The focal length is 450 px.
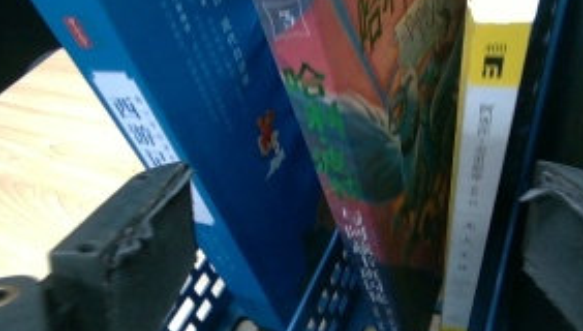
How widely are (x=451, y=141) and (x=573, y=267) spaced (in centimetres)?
19.9

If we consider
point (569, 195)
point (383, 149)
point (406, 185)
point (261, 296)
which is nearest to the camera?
point (569, 195)

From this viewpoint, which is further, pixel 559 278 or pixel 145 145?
pixel 145 145

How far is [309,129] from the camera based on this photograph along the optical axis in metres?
0.143

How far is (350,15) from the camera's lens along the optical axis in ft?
0.439

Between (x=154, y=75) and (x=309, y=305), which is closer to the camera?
(x=154, y=75)

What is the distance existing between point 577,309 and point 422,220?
165 mm

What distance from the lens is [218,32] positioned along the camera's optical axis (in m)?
0.178

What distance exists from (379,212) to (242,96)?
7.8cm

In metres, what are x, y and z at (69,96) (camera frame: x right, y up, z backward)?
(-0.270, 0.085, -0.565)

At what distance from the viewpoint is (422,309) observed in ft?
0.835

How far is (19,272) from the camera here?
0.388m

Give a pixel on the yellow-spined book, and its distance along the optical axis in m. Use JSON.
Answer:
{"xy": [484, 166], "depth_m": 0.143}

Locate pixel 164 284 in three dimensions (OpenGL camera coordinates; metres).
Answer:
(-0.023, -0.022, -0.084)

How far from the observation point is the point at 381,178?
0.172 m

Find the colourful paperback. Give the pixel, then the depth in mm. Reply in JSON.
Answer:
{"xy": [391, 96], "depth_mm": 172}

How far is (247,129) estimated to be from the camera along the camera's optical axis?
0.677ft

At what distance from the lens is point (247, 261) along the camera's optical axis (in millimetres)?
229

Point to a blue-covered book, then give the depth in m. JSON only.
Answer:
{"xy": [185, 85], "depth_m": 0.169}

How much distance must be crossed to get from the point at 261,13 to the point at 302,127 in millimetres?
40
